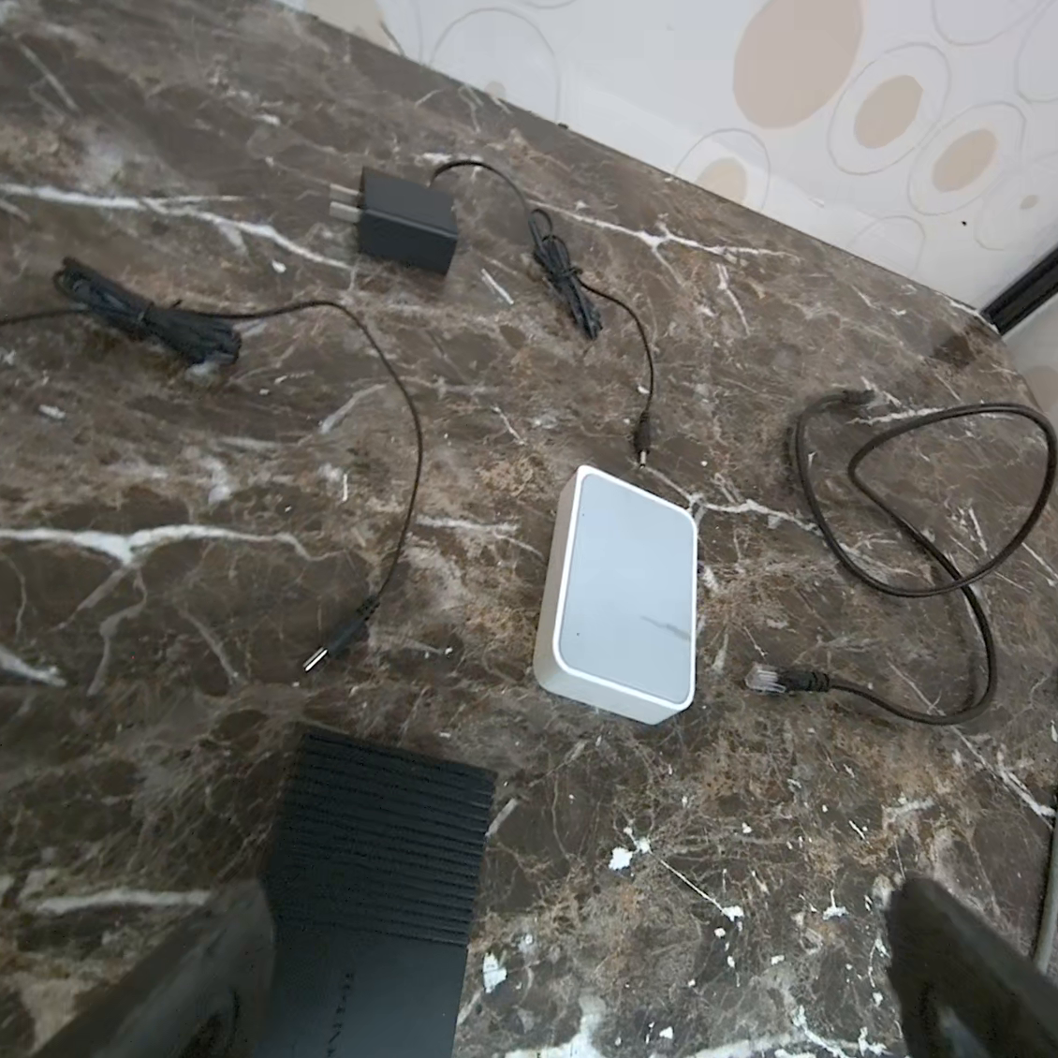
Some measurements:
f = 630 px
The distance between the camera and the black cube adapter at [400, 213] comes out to 32.2 centimetres.
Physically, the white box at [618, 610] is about 10.4 centimetres in length.
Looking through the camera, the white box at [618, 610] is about 27.8 centimetres away.
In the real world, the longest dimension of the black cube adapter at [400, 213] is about 7.0 centimetres.
